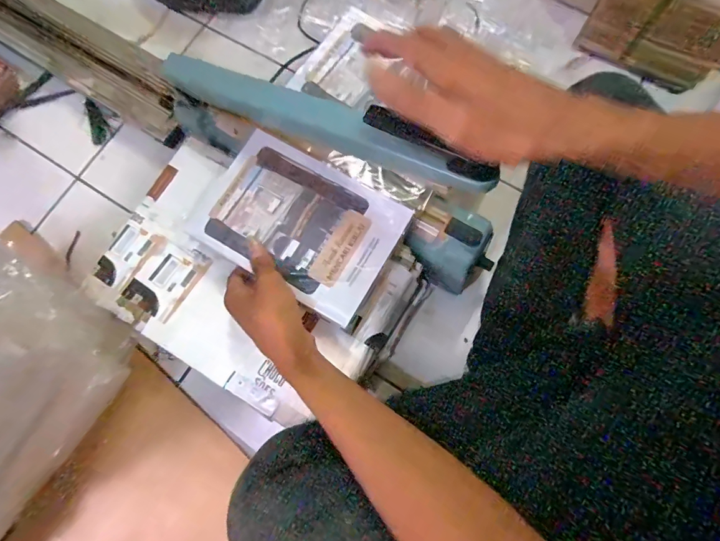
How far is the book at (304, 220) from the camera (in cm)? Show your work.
Opposite edges: (217, 181), (381, 272)
Physical size ≈ 19.5 cm
Size in pixels = √((381 − 217)² + (272 − 181)²) = 188 px
Focal length ≈ 410 px
Depth = focal length × physical size / size in pixels = 410 × 19.5 / 188 = 42.5 cm
